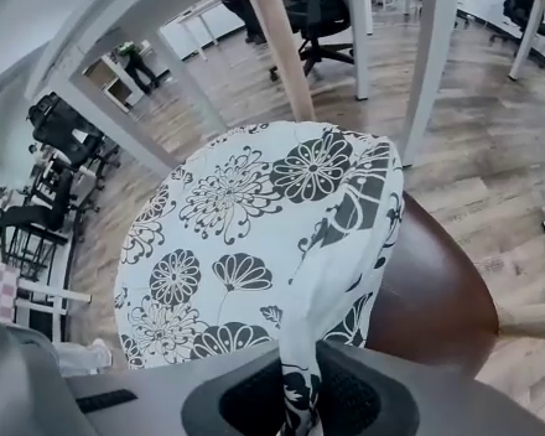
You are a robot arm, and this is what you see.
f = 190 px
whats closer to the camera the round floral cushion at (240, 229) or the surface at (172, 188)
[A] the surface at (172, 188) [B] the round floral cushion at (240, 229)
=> [B]
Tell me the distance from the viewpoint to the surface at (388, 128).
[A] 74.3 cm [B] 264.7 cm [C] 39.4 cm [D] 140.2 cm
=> [A]
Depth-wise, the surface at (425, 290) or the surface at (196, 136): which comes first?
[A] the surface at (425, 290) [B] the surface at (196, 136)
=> [A]
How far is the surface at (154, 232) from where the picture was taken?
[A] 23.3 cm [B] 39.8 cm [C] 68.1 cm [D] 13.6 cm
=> [A]
